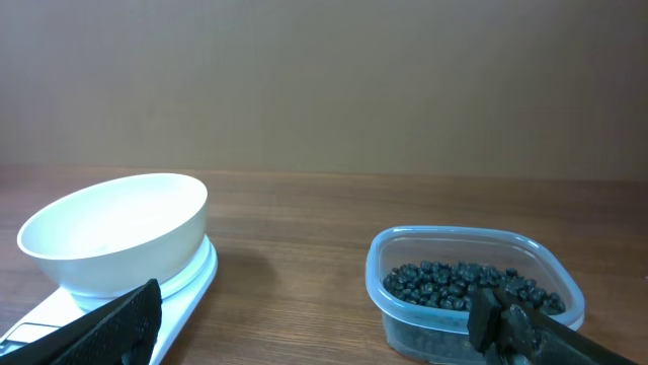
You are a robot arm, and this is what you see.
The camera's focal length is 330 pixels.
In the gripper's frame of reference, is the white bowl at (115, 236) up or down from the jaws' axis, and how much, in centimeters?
down by 15 cm
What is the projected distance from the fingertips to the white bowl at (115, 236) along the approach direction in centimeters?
25 cm
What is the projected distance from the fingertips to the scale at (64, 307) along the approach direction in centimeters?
16 cm
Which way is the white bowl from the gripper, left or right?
left
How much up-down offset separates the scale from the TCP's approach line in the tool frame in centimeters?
down by 17 cm
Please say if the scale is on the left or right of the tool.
left
